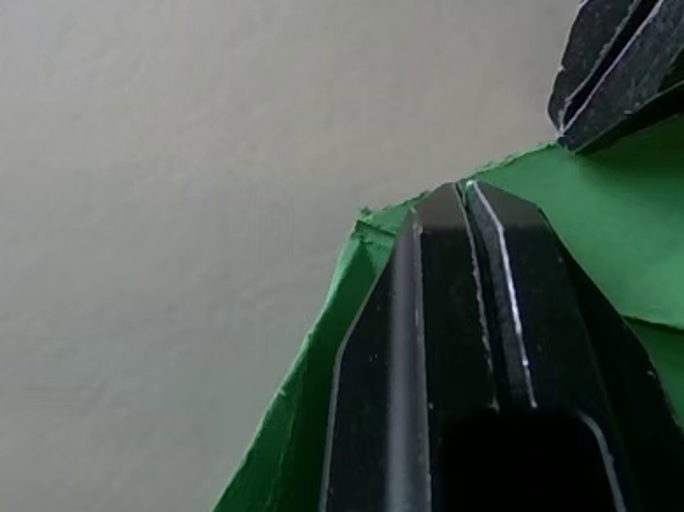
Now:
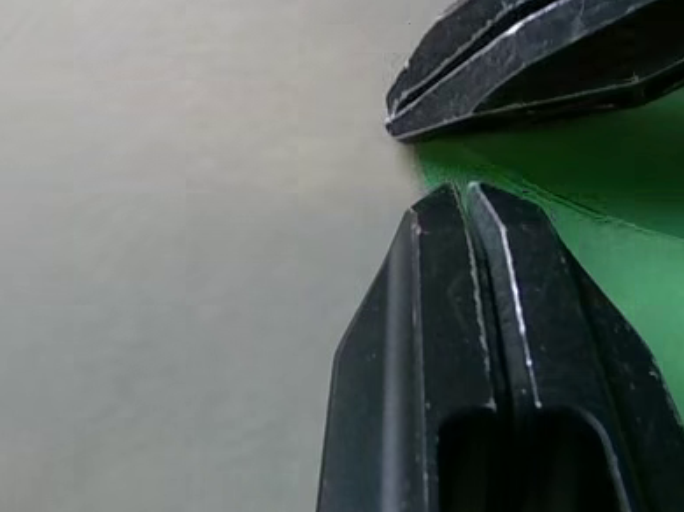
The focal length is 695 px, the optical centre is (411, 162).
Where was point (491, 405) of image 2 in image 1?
on the gripper
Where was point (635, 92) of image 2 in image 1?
moved
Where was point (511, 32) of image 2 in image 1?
moved
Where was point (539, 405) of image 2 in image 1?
on the gripper
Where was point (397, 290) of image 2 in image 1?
on the gripper
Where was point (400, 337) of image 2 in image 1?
on the gripper
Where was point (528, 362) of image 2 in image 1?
on the gripper
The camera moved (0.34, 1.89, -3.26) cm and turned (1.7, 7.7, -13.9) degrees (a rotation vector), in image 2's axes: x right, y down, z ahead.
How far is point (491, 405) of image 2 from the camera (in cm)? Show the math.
Same point in image 1: it moves with the camera, so can't triangulate
Depth ~ 5.8 cm
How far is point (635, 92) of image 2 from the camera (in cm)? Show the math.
Same point in image 1: it moved, so can't triangulate
Depth ~ 9.3 cm
